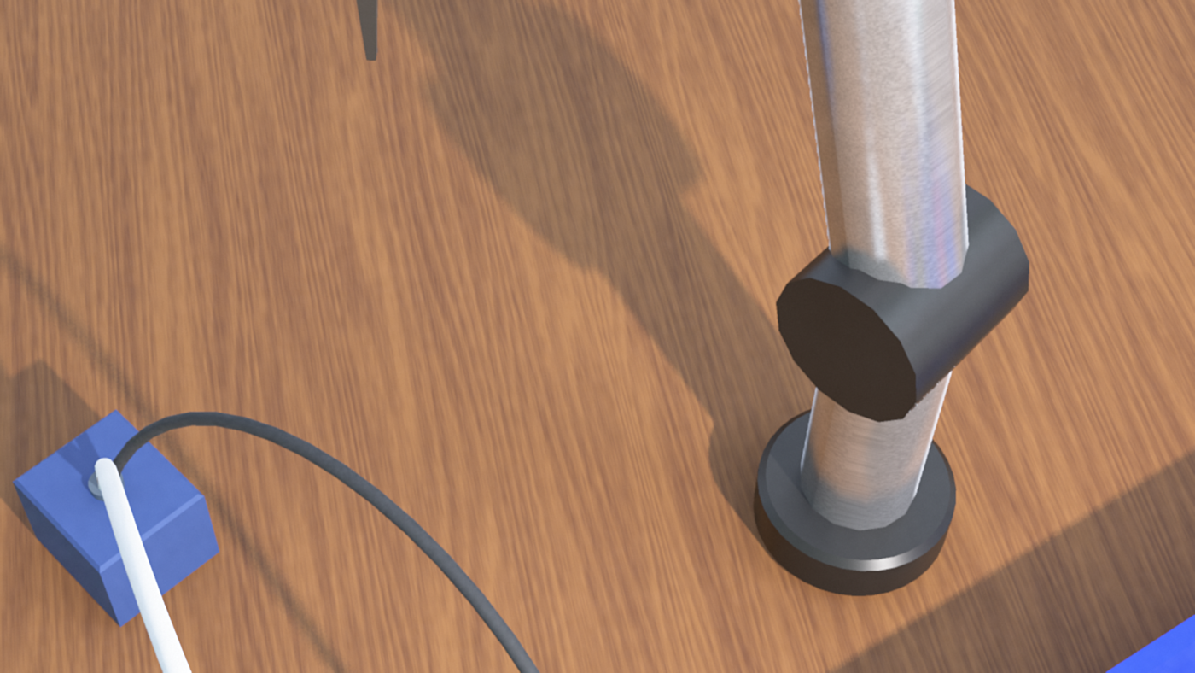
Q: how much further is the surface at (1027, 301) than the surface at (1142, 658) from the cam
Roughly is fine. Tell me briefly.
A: Around 23 centimetres deeper.
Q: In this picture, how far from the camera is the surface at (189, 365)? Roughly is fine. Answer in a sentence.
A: The surface at (189, 365) sits about 108 centimetres away.
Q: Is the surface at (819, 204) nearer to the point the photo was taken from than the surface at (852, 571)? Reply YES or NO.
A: NO
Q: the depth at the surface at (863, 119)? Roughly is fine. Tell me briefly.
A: 77 centimetres, roughly.
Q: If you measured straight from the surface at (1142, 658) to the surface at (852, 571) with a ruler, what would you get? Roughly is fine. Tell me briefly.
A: Roughly 15 centimetres in a straight line.
